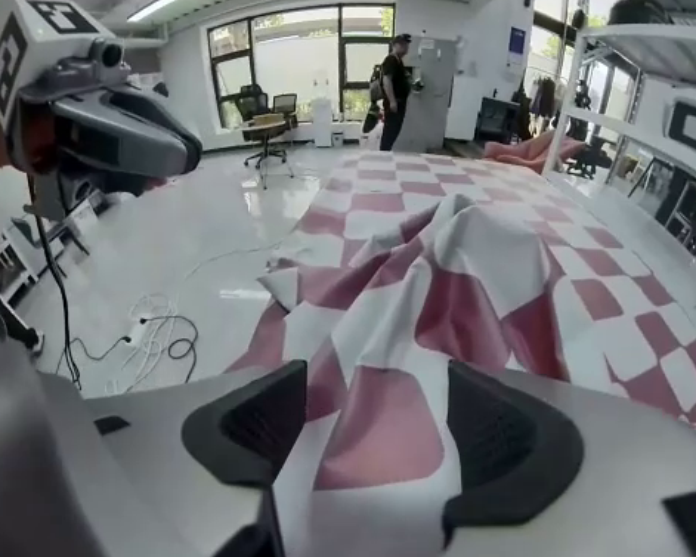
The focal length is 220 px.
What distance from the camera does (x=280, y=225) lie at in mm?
1765

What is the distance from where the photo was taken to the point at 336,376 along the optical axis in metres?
0.16

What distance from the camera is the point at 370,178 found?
433 mm

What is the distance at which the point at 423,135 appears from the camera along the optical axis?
3107 mm

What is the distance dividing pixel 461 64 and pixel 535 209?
3.97 meters

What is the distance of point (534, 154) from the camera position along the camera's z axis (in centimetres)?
138.4

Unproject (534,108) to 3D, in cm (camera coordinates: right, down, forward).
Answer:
(329.2, -301.2, 245.5)

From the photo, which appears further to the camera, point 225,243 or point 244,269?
point 225,243

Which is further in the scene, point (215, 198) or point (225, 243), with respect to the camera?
point (215, 198)

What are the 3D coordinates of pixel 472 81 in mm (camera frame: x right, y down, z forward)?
(1927, -3150, 2411)

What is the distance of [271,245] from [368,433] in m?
1.58

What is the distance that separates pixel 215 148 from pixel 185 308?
414.2 centimetres

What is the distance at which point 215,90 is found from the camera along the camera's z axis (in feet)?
10.27

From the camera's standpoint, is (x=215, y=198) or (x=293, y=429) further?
(x=215, y=198)

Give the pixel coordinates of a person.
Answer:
[395,92]

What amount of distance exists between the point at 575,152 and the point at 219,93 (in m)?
5.45

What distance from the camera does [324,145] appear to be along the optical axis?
11.494 feet

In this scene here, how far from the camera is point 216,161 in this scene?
3.29 metres
